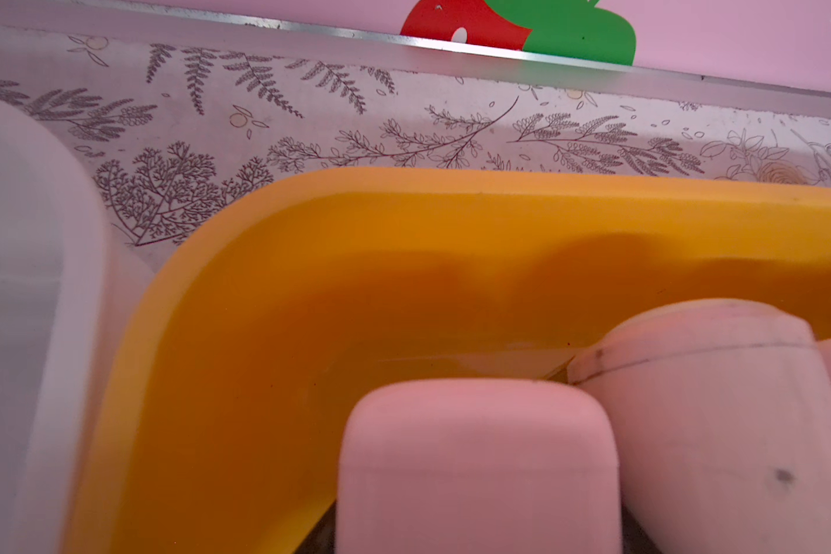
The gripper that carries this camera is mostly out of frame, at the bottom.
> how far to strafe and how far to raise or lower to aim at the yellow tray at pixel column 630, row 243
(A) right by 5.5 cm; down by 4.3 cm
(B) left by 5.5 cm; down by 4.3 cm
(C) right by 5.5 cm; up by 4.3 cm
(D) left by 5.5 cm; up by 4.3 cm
C
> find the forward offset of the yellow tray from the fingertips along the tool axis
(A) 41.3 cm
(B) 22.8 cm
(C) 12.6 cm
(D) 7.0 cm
D
